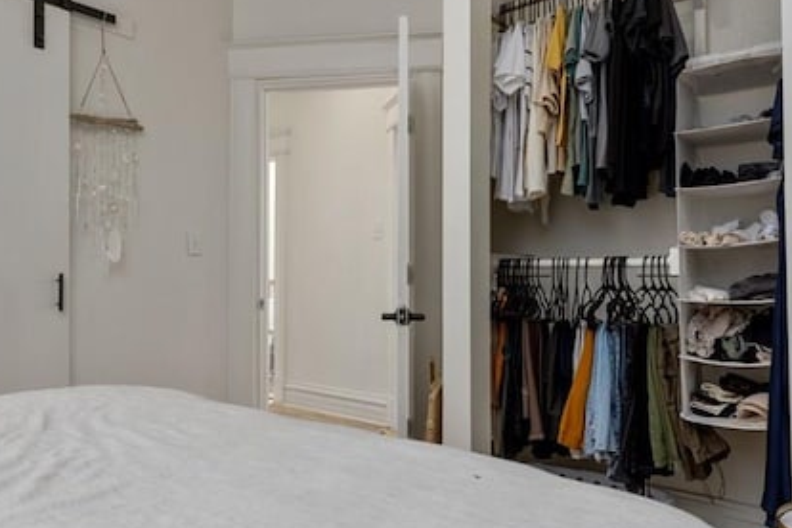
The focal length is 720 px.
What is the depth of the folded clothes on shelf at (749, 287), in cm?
221.2
